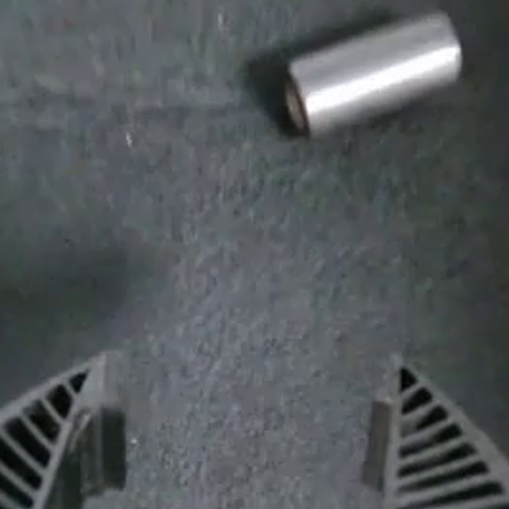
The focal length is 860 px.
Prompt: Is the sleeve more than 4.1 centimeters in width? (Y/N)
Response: N.

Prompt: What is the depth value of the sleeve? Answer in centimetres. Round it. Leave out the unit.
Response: 18

